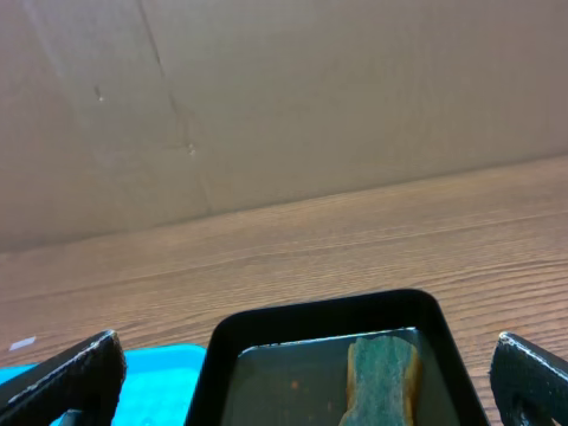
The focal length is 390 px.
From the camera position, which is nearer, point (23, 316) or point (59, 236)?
point (23, 316)

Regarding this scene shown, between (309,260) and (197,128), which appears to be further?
(197,128)

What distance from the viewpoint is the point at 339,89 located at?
0.561m

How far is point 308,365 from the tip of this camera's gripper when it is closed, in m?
0.247

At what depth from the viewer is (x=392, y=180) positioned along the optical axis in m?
0.627

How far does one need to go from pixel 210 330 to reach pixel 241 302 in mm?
47

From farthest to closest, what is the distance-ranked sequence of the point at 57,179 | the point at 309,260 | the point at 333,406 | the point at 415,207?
the point at 57,179
the point at 415,207
the point at 309,260
the point at 333,406

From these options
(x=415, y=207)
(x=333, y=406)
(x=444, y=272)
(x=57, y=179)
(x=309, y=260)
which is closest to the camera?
(x=333, y=406)

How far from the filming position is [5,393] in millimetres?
66

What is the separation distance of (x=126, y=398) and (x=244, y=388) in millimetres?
107

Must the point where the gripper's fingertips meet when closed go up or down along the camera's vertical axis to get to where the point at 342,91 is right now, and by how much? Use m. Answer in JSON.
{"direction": "up", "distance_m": 0.214}

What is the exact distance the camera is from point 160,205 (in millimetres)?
660

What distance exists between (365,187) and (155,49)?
0.376 meters

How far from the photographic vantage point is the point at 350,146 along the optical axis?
601 mm

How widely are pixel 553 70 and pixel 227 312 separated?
56.9 centimetres

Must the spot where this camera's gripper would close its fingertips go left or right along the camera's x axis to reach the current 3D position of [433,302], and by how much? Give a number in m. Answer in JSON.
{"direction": "right", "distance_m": 0.115}

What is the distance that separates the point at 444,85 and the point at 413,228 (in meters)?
0.231

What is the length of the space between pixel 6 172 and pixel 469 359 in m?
0.710

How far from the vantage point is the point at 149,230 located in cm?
66.6

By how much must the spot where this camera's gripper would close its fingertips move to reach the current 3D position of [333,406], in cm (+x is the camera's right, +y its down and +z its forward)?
(3.2, 10.9, 18.8)

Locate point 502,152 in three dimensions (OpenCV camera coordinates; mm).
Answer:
(353, -99, 598)

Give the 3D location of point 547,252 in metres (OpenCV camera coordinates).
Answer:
(0.277, 0.042, 0.385)

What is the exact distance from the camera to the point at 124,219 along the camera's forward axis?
0.675 meters

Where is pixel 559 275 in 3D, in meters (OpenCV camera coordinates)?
(0.266, 0.060, 0.353)

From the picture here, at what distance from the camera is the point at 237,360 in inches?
13.66

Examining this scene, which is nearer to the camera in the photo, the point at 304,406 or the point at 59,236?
the point at 304,406

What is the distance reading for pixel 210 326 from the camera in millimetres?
404
